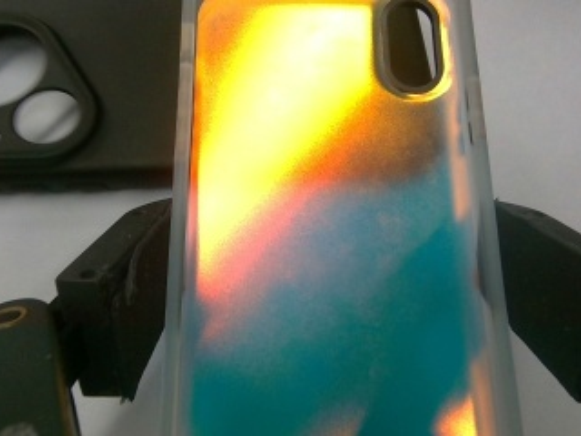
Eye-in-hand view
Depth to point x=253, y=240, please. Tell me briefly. Point x=253, y=240 appears at a camera distance of 8 cm.
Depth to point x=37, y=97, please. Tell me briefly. Point x=37, y=97 appears at a camera distance of 11 cm.
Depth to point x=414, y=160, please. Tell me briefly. Point x=414, y=160 appears at a camera distance of 8 cm.
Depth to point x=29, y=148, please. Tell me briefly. Point x=29, y=148 appears at a camera distance of 11 cm.
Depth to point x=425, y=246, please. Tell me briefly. Point x=425, y=246 appears at a camera distance of 8 cm.
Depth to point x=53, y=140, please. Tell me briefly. Point x=53, y=140 appears at a camera distance of 11 cm.
